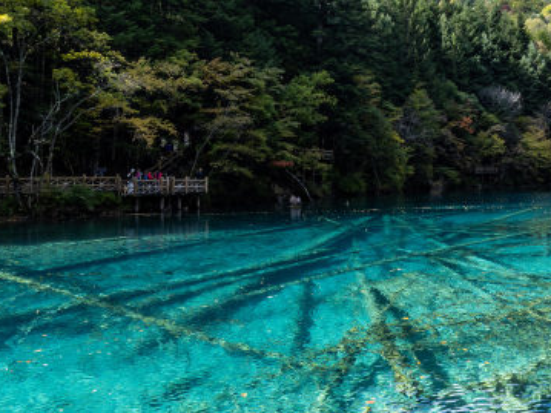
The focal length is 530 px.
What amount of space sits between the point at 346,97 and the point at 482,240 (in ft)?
67.8

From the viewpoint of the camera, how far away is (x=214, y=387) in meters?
6.23

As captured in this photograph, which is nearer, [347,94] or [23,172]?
[23,172]

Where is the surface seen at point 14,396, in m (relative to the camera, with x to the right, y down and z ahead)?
(-2.56, 1.90, 6.36)

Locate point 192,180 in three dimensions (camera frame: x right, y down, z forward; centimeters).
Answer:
(-351, -130, 2538)

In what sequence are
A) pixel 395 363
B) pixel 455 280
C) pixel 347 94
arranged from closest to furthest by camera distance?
pixel 395 363 → pixel 455 280 → pixel 347 94

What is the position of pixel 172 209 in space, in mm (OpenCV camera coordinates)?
(-4553, 10, 26700)

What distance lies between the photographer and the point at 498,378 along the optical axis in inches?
224

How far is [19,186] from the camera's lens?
2233 centimetres

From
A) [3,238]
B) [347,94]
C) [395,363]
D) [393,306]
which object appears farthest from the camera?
[347,94]

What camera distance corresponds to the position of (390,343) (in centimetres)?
717

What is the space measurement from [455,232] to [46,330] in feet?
43.3

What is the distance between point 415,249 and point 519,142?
1505 inches

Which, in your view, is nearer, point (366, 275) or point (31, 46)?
point (366, 275)

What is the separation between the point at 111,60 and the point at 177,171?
6.32m

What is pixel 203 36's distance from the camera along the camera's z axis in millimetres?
28468

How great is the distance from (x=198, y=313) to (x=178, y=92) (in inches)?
672

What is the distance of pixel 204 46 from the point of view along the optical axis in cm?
2792

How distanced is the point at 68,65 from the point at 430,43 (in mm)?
37007

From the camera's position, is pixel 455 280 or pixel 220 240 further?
pixel 220 240

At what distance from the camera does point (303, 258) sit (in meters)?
13.8

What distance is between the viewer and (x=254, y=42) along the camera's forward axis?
28.9 metres

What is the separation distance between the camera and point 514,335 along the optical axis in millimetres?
7010
